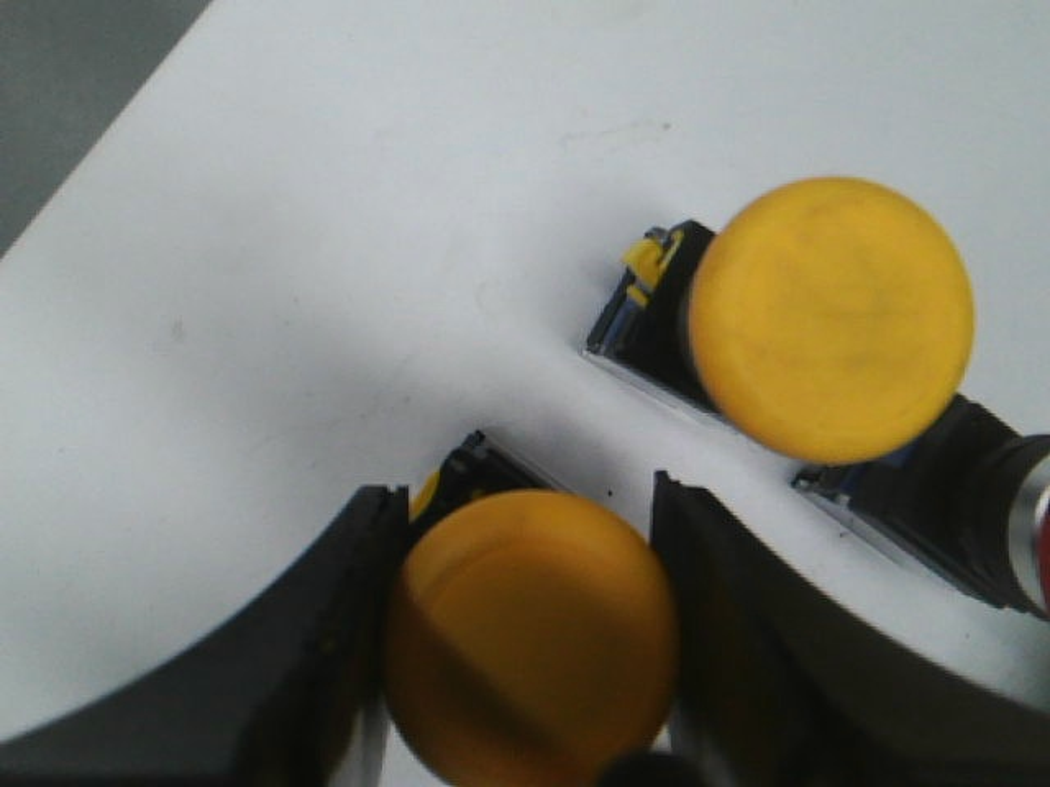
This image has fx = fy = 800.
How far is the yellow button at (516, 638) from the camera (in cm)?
10.5
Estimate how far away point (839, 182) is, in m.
0.11
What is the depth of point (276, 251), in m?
0.17
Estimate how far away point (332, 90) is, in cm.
17.0
